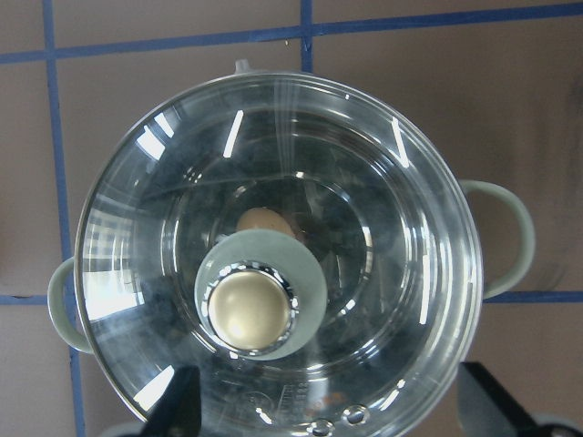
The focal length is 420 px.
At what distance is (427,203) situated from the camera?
25.1 cm

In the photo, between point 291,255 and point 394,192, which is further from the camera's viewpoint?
point 394,192

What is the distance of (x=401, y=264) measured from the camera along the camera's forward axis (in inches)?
12.34

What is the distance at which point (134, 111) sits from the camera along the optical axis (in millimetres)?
391

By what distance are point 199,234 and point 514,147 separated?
26.9 centimetres

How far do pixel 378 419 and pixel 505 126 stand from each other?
9.95 inches

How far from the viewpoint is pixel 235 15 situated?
37.2 cm

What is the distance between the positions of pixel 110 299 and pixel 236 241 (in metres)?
0.120

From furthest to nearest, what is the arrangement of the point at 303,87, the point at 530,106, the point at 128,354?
the point at 530,106
the point at 128,354
the point at 303,87

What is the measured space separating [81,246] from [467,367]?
0.227m

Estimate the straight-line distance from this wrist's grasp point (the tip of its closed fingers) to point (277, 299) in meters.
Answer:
0.041

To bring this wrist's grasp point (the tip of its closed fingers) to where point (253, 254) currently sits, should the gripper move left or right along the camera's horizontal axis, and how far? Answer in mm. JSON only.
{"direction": "left", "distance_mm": 32}

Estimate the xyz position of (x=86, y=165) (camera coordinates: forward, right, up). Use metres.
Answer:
(0.401, -0.201, 0.048)

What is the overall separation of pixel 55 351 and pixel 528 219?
440 millimetres

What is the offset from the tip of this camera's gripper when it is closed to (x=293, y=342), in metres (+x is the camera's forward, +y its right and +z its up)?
(0.039, -0.012, 0.000)

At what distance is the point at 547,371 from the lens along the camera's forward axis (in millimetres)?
363

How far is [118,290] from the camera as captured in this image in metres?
0.279

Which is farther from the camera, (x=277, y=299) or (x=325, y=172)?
(x=325, y=172)

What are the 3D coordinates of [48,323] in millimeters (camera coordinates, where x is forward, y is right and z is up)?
(421, -249, -108)

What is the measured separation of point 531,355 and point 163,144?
1.136ft

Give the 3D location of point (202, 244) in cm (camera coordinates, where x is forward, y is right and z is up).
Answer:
(33.4, -7.5, -2.3)

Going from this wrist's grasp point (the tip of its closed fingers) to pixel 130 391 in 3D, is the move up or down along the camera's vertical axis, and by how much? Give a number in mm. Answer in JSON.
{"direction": "down", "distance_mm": 51}

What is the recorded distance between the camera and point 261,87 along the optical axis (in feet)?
0.823

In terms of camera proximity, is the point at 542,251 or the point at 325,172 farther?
the point at 542,251

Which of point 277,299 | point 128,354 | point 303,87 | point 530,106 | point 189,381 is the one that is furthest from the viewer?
point 530,106

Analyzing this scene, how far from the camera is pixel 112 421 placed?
0.420 m

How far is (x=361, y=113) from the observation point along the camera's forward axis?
247mm
